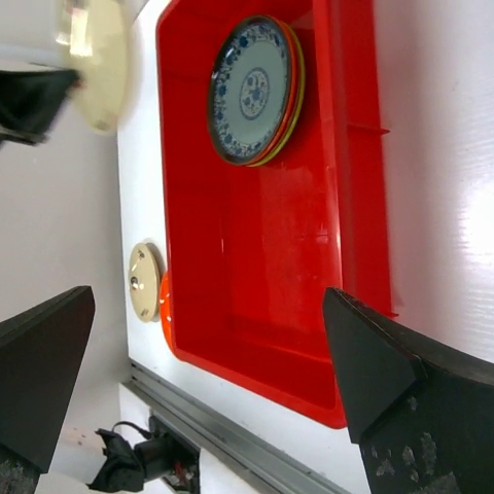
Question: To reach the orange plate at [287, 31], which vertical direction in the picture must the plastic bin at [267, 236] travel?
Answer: up

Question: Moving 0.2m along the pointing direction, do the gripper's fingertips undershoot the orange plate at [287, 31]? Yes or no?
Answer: yes

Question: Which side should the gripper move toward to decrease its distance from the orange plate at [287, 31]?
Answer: right

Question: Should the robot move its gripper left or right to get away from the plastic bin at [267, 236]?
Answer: left

